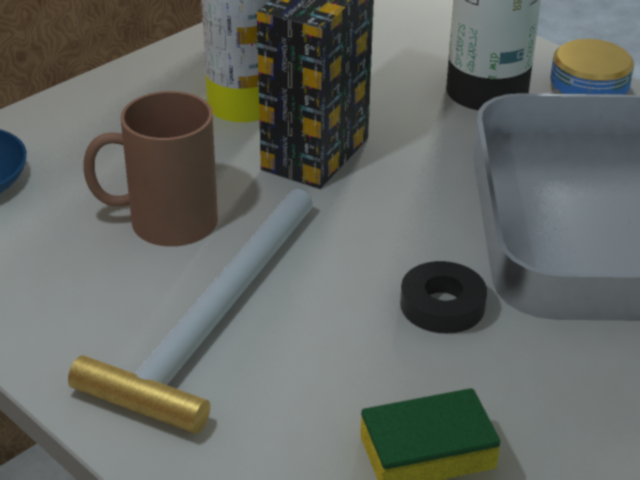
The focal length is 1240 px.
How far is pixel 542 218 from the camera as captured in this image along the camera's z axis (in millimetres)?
1139

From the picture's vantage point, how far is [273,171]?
1.193 meters

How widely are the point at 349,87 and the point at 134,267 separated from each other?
0.871 ft

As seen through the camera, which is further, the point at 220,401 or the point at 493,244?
the point at 493,244

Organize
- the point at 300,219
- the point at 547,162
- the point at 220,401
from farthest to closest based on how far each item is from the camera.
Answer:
the point at 547,162
the point at 300,219
the point at 220,401

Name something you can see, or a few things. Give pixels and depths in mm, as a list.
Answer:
- can (591, 68): 1293 mm

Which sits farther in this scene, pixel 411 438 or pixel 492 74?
pixel 492 74

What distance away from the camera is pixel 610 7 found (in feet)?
9.402

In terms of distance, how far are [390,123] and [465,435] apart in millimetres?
463

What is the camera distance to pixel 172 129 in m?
1.120

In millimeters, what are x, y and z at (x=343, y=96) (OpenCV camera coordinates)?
(22, -134, 1158)

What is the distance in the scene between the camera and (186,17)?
5.300 feet

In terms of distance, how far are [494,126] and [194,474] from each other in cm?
51.7

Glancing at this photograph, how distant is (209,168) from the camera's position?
108.2 cm

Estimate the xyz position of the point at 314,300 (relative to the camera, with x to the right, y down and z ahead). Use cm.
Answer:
(-0.5, 5.1, 105.0)

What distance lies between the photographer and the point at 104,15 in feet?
4.969

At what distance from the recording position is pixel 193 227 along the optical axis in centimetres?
110.0

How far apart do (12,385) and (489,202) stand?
43.6 cm
